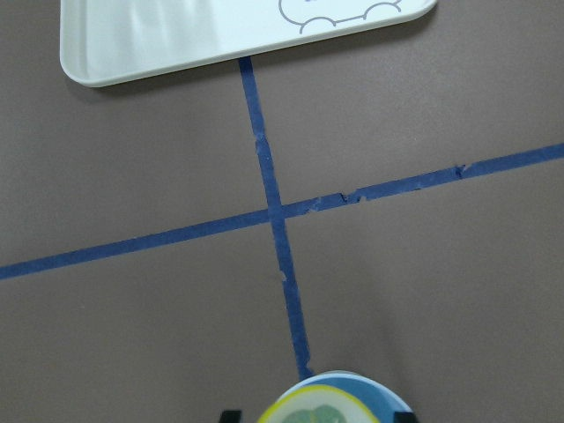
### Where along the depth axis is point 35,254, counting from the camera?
0.305 meters

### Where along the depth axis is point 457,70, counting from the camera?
0.293 meters

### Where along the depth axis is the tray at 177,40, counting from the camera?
0.332 meters

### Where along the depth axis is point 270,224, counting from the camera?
0.285 meters

